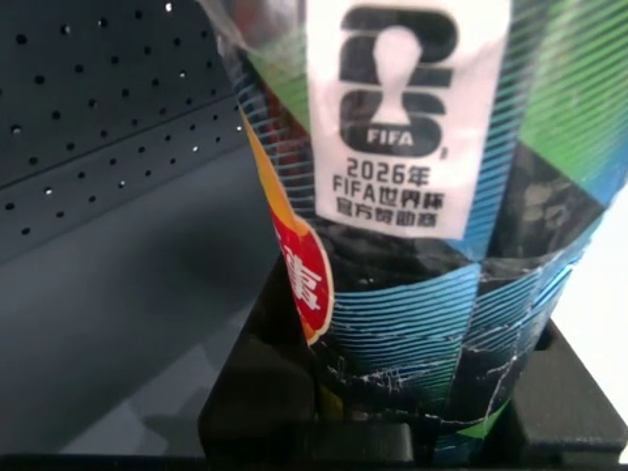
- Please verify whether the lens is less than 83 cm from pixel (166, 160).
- yes
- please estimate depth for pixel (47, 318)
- approx. 29.2 cm
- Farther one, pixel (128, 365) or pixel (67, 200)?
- pixel (67, 200)
